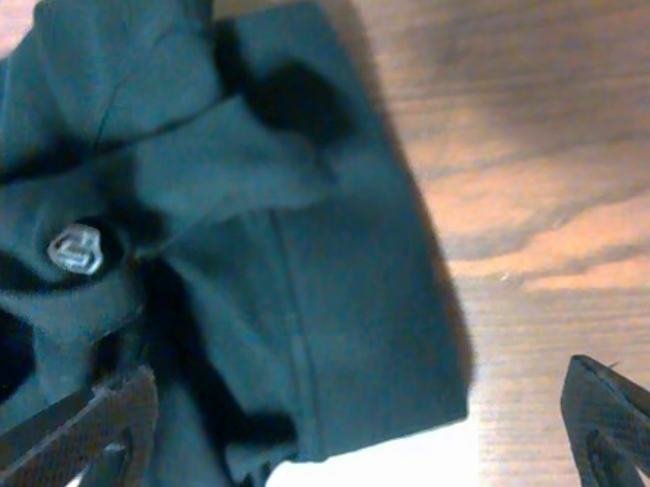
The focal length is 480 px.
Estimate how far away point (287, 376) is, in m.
0.20
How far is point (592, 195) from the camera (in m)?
0.20
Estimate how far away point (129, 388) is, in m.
0.09
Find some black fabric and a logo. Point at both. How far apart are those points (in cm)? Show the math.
Black fabric: at (189, 129), depth ~ 17.1 cm
Logo: at (75, 253), depth ~ 16.3 cm
Offset in the image plane ~ 5.8 cm
Depth offset = 17.1 - 16.3 = 0.8 cm
Total distance = sqrt(offset in the image plane**2 + depth offset**2) = sqrt(5.8**2 + 0.8**2) = 5.9 cm
